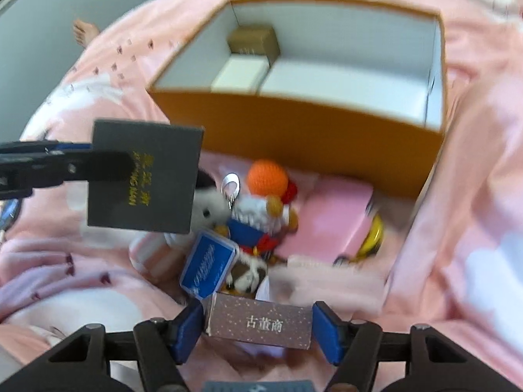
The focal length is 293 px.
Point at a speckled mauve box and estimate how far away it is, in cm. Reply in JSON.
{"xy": [259, 324], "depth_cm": 13.0}
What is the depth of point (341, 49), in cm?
34.3
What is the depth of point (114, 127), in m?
0.152
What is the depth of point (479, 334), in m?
0.161
